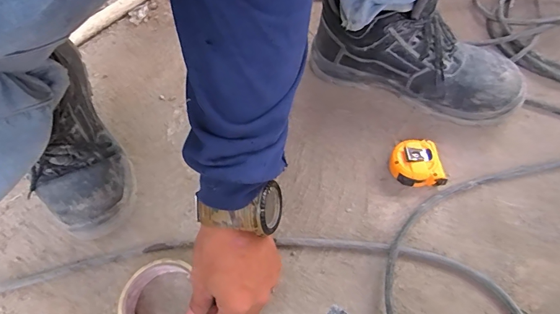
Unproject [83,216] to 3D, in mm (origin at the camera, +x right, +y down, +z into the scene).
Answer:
(-220, 66, 427)

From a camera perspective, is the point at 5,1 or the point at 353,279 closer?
the point at 5,1

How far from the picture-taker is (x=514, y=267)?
41.0 cm

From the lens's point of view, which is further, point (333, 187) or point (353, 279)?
point (333, 187)

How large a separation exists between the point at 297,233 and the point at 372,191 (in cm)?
10.9

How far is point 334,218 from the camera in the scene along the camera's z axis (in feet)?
1.496

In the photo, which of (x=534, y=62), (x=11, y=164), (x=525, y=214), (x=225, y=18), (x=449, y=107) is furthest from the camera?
(x=534, y=62)

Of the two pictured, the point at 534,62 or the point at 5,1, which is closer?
the point at 5,1

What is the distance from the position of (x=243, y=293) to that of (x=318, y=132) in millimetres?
271

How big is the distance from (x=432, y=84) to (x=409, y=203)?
156mm

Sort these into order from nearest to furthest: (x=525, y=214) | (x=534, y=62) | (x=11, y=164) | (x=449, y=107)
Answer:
(x=11, y=164)
(x=525, y=214)
(x=449, y=107)
(x=534, y=62)

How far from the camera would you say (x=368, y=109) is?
0.544m

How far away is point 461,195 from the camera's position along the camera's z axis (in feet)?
1.500

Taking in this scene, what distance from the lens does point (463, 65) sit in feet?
1.578

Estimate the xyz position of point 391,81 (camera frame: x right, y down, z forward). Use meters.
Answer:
(0.152, -0.103, 0.514)

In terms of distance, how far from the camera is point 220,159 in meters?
0.294

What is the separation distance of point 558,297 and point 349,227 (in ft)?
0.736

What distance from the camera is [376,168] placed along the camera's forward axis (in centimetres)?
48.9

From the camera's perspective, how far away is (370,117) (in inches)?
21.00

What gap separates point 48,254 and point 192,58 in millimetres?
351

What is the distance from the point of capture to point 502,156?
0.482 metres

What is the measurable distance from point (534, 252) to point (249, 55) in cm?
39.0

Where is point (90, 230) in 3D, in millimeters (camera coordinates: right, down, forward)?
(-215, 84, 432)
